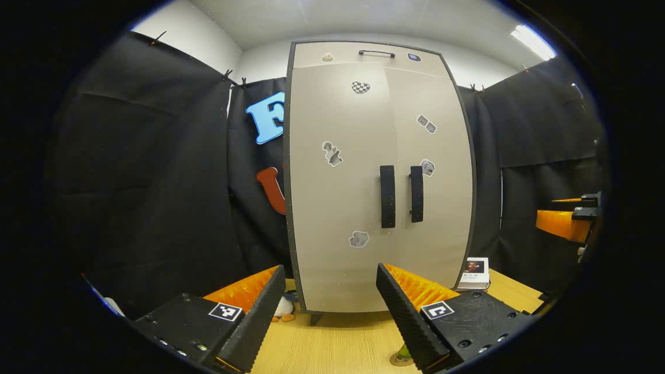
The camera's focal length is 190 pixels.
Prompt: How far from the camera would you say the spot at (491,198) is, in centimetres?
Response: Roughly 88.7 cm from the viewpoint.

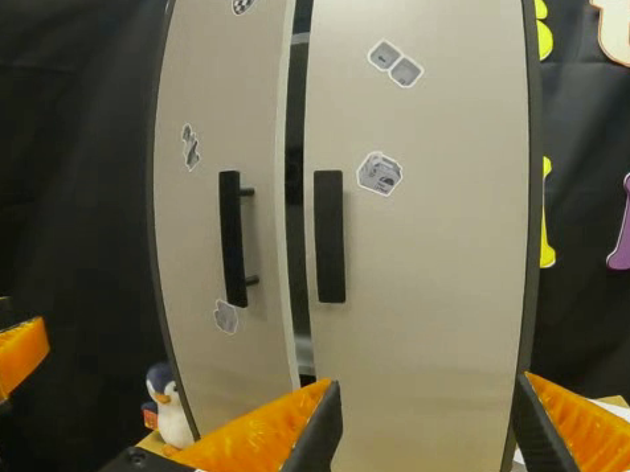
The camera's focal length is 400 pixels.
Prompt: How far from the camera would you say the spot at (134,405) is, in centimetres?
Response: Roughly 97.8 cm from the viewpoint.

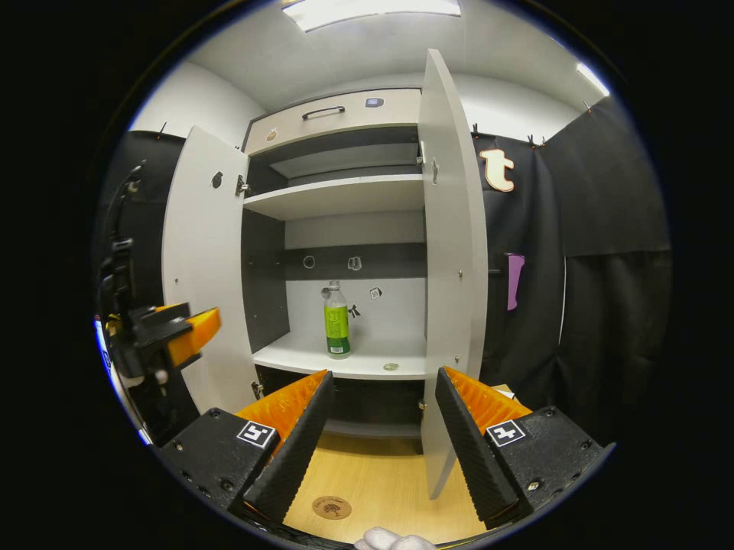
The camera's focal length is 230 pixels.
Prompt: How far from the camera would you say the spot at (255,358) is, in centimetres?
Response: Roughly 49.4 cm from the viewpoint.

